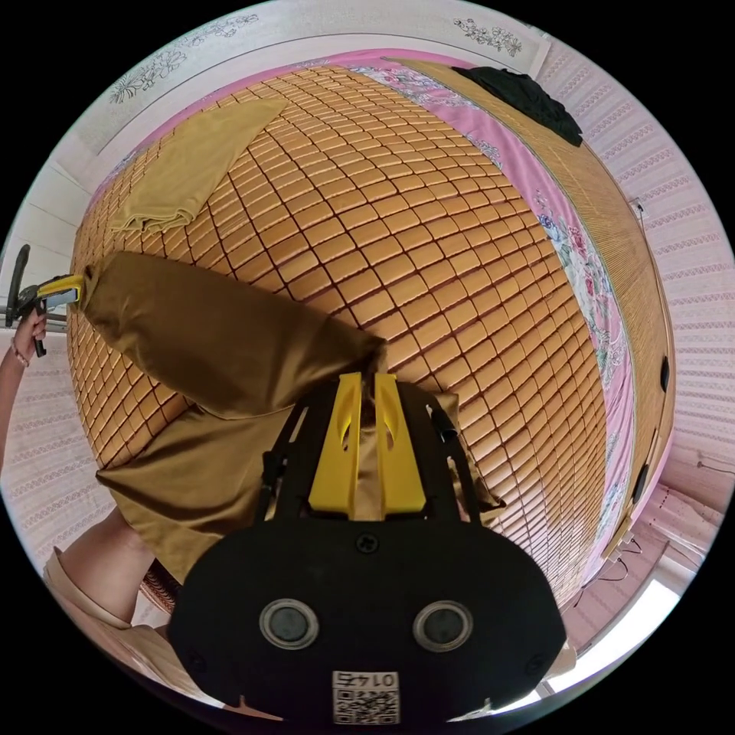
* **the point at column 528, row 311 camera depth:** 0.216 m.
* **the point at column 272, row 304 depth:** 0.183 m.
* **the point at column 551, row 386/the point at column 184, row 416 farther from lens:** The point at column 551, row 386.
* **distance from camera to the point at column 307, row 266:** 0.185 m.
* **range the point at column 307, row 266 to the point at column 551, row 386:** 0.323 m.
